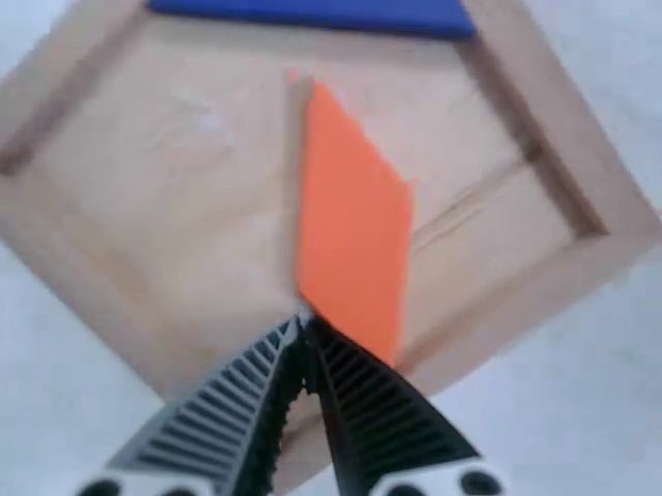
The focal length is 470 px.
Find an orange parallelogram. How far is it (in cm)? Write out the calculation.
Pixel: (352, 217)
Edges: (298, 218), (410, 227)
Size in the image = √((410 − 298)² + (227 − 218)²) = 112 px
Real size ≈ 2.7 cm
Depth = focal length × real size / size in the image = 470 × 2.7 / 112 = 11.3 cm
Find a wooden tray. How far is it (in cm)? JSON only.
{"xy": [595, 176], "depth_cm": 10.6}
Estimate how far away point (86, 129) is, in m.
0.109
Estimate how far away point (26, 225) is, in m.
0.116
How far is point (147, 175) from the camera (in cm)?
11.1
